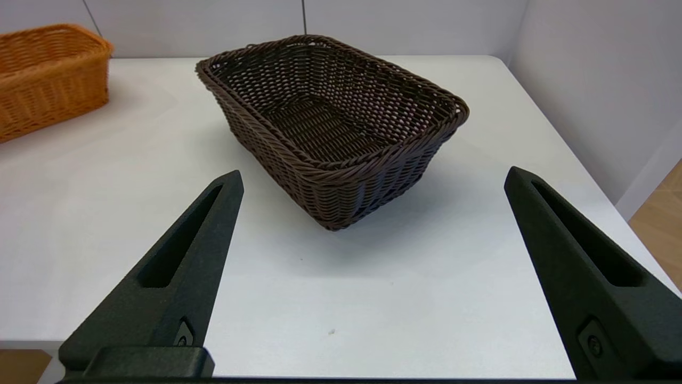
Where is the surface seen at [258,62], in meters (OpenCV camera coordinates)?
(-0.109, -0.171, 0.448)

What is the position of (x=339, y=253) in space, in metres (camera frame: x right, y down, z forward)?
(-0.002, 0.053, 0.309)

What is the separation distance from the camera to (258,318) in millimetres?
265

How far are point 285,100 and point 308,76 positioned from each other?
4.8 cm

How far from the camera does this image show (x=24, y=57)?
1.759 ft

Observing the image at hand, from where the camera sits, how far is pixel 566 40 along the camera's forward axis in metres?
0.479

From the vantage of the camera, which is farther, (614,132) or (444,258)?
(614,132)

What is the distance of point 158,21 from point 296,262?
1.913 feet

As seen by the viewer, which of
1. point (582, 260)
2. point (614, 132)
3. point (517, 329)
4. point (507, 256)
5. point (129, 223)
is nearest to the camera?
point (582, 260)

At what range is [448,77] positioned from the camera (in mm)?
573

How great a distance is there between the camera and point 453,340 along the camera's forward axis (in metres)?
0.248

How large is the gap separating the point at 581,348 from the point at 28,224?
1.513 ft

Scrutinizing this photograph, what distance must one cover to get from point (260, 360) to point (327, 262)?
9.4 cm

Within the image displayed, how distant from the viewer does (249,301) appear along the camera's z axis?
27.6 cm

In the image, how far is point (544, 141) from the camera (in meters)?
0.428

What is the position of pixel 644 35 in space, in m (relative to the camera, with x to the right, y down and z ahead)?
(0.312, -0.163, 0.354)

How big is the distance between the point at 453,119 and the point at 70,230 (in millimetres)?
386

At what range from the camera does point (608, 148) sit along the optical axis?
1.310 feet

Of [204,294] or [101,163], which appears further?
[101,163]

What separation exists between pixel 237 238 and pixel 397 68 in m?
0.251

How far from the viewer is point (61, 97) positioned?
476 millimetres

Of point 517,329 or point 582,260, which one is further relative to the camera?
point 517,329

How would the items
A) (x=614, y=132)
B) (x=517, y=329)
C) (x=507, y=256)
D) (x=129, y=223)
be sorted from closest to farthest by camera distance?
1. (x=517, y=329)
2. (x=507, y=256)
3. (x=129, y=223)
4. (x=614, y=132)
